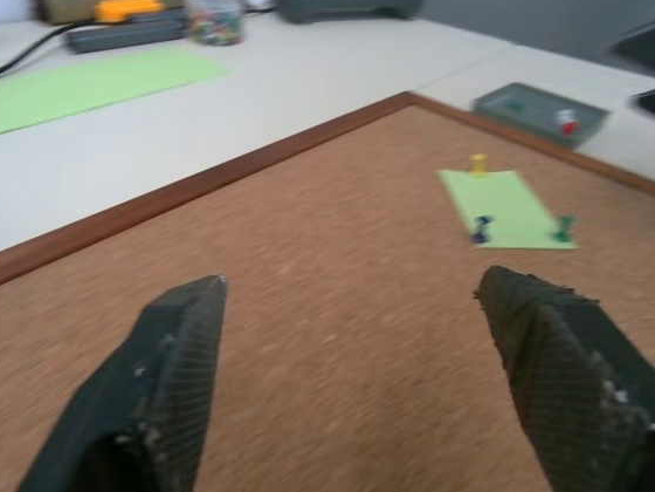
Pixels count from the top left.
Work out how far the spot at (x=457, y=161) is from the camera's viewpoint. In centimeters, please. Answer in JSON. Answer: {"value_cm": 30.1}
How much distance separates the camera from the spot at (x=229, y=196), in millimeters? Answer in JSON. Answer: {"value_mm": 243}
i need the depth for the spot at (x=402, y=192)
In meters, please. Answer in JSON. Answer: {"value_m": 0.262}
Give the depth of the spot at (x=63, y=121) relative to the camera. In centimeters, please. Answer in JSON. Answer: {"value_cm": 33.3}
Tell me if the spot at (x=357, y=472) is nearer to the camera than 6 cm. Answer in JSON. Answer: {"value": false}
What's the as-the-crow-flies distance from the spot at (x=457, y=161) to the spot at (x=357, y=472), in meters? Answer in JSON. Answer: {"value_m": 0.221}
